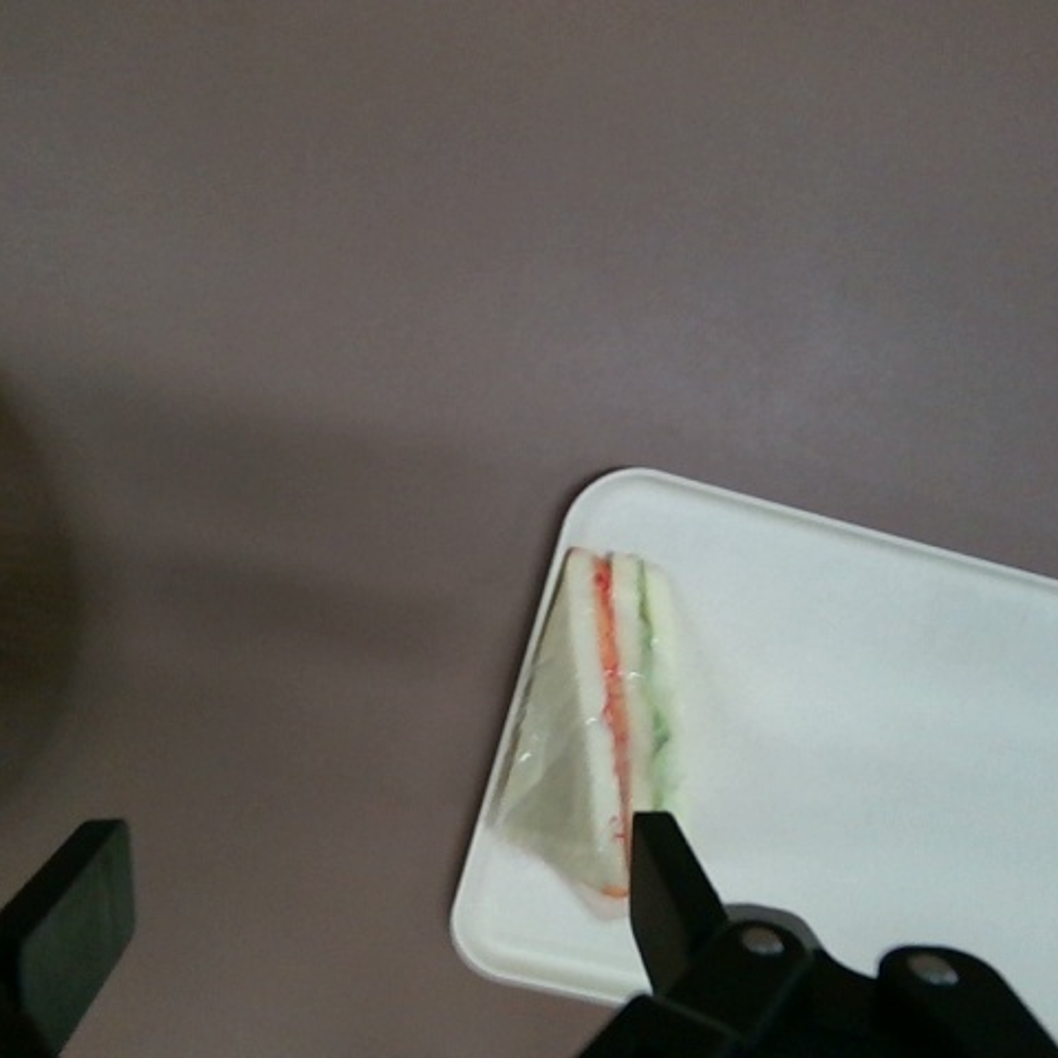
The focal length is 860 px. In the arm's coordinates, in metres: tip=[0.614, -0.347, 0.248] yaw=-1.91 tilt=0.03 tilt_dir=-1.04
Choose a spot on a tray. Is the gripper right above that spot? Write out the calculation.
Tray: at (944, 743)
Where the gripper would land: (460, 577)
Offset right in the picture ≈ 0.237 m
Offset up in the picture ≈ -0.088 m
Picture right, in the arm's axes = (cos(yaw), sin(yaw)) = (cos(-1.91), sin(-1.91)) = (-0.333, -0.943)
Picture up, in the arm's axes = (-sin(yaw), cos(yaw)) = (0.943, -0.333)
Move = offset right · picture right + offset up · picture up = 0.237 · (-0.333, -0.943) + (-0.088) · (0.943, -0.333) = (-0.162, -0.194) m
Target = tip + move = (0.614, -0.347) + (-0.162, -0.194) = (0.452, -0.541) m
Distance to move = √((-0.162)² + (-0.194)²) = 0.253 m
Lined up (within 0.02 m)? 0.253 ≥ 0.02, so no
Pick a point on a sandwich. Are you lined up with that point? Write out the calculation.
Sandwich: at (596, 737)
Where the gripper would land: (460, 577)
Offset right in the picture ≈ 0.062 m
Offset up in the picture ≈ -0.074 m
Picture right, in the arm's axes = (cos(yaw), sin(yaw)) = (cos(-1.91), sin(-1.91)) = (-0.333, -0.943)
Picture up, in the arm's axes = (-sin(yaw), cos(yaw)) = (0.943, -0.333)
Move = offset right · picture right + offset up · picture up = 0.062 · (-0.333, -0.943) + (-0.074) · (0.943, -0.333) = (-0.090, -0.034) m
Target = tip + move = (0.614, -0.347) + (-0.090, -0.034) = (0.524, -0.381) m
Distance to move = √((-0.090)² + (-0.034)²) = 0.096 m
Lined up (within 0.02 m)? 0.096 ≥ 0.02, so no
